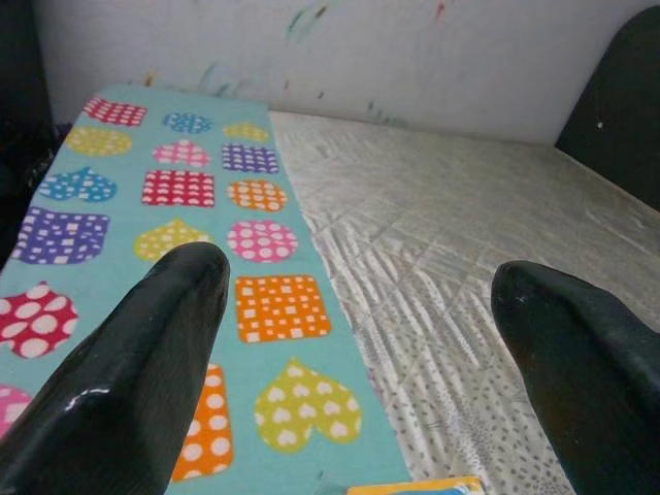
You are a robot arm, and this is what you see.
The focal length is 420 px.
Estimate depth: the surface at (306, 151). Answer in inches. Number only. 44.4
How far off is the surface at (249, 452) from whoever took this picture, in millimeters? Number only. 442
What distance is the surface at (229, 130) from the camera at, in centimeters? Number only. 110.2
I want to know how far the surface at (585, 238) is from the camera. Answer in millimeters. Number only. 1082
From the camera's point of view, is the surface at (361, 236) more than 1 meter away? no
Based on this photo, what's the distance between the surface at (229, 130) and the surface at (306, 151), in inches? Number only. 8.3
